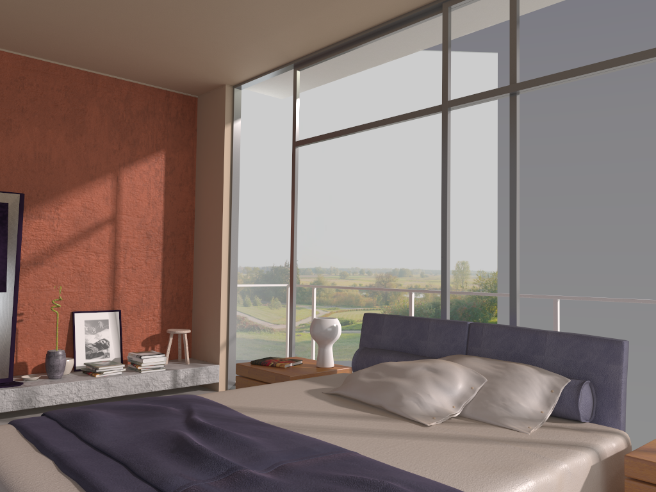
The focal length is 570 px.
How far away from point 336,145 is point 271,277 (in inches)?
232

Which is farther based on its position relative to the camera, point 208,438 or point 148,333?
point 148,333

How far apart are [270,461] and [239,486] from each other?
23 cm

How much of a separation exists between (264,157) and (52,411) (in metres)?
20.8

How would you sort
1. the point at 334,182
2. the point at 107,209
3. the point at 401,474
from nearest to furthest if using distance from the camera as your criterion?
the point at 401,474 → the point at 107,209 → the point at 334,182

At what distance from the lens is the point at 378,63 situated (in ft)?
17.2

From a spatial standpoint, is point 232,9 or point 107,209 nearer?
point 232,9

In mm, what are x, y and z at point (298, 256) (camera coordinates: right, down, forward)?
(-1194, 424, 22762)

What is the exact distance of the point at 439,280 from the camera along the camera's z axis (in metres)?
23.0

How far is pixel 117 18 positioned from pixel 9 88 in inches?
56.5

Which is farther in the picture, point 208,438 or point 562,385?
point 562,385

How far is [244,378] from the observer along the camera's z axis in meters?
4.00

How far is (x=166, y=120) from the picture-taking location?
606 cm

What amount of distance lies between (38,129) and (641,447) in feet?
17.2

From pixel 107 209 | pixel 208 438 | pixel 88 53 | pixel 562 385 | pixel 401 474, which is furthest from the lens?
pixel 107 209

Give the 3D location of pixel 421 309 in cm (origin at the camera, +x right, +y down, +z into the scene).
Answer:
(376, 254, 2290)

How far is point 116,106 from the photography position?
18.7 ft

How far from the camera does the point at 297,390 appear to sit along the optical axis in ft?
10.4

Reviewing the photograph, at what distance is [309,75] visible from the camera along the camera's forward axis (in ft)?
18.4

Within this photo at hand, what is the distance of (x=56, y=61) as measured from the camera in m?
5.30

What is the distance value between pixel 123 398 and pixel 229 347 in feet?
3.59

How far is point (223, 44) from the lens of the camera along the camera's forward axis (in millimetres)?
4854

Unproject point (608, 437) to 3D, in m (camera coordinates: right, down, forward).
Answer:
(1.16, 0.79, 2.34)
